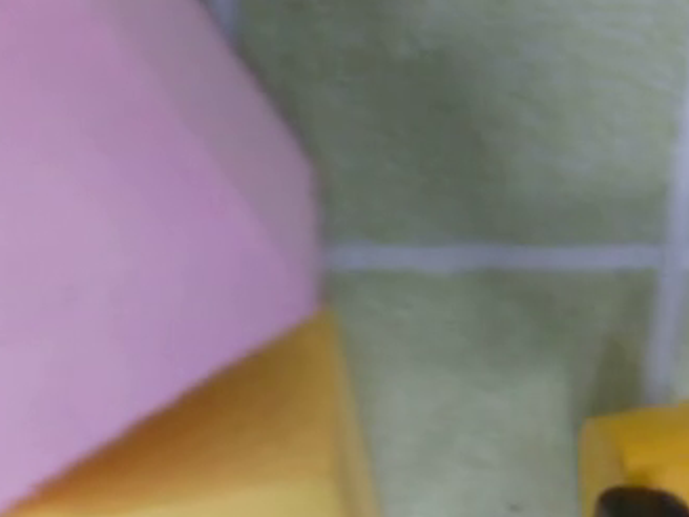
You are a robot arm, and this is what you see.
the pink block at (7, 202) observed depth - 9.2 cm
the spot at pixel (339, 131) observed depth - 12.9 cm
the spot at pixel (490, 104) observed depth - 12.9 cm
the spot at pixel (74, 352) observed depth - 9.6 cm
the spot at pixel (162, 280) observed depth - 9.4 cm
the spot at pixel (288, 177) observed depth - 11.4 cm
